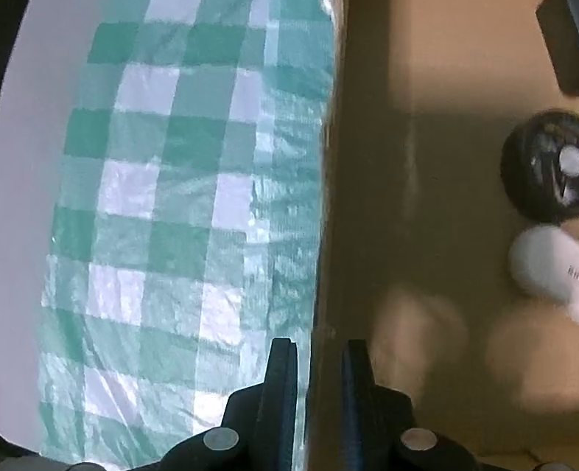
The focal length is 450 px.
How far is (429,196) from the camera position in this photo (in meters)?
0.232

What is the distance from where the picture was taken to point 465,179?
23.1cm

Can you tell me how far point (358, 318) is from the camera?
0.230 meters

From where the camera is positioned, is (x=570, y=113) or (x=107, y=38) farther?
(x=107, y=38)

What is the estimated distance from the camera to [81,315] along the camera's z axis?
24.4cm

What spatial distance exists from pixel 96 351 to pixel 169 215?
9.1cm

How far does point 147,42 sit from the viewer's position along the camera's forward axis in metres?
0.253

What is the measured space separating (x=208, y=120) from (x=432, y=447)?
8.42 inches

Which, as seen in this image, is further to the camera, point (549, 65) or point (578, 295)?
point (549, 65)

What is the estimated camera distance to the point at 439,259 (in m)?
0.230

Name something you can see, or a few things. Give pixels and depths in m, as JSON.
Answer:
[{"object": "cardboard box", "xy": [465, 48], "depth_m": 0.236}, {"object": "black round fan", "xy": [553, 166], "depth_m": 0.201}, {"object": "green checked tablecloth", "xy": [185, 151], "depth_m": 0.246}, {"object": "white oval case", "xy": [568, 276], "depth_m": 0.198}]

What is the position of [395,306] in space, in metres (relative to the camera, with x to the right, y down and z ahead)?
(0.055, 0.037, 0.229)

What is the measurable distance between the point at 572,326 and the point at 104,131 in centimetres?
29.9

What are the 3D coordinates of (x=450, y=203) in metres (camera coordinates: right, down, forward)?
(0.086, -0.017, 0.231)

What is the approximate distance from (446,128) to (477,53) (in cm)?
5.5

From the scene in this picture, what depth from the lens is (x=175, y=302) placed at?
0.789 feet

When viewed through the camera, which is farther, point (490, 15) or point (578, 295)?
point (490, 15)

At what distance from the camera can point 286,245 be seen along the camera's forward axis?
239 mm
